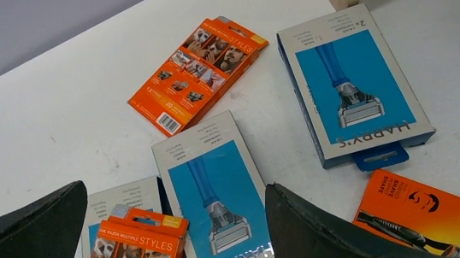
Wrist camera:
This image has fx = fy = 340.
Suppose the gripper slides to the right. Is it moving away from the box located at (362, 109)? no
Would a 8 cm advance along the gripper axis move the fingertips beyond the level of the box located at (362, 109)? no
